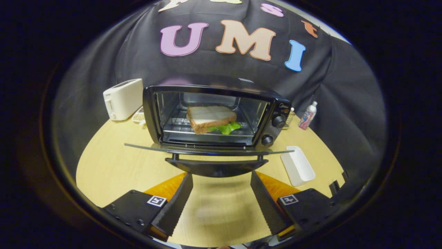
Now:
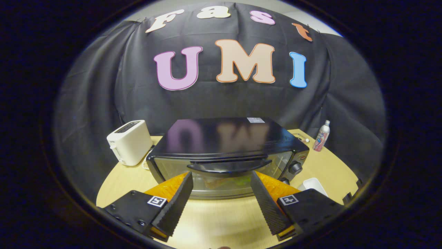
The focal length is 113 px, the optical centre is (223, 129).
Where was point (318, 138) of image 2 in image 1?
[304, 116]
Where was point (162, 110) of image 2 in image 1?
[159, 73]
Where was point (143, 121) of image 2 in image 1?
[139, 79]
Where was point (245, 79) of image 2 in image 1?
[242, 52]
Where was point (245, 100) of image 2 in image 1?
[239, 71]
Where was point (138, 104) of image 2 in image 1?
[137, 68]
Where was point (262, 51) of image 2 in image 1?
[264, 34]
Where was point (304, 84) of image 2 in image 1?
[299, 68]
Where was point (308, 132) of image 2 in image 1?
[295, 113]
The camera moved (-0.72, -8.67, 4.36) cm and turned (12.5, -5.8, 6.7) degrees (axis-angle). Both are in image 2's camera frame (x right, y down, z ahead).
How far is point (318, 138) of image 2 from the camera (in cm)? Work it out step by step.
In image 1: (304, 116)
Lens distortion: too large to triangulate
Depth ≈ 44.8 cm
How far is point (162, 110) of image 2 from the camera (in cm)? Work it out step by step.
In image 1: (159, 73)
Lens distortion: too large to triangulate
Depth ≈ 60.7 cm
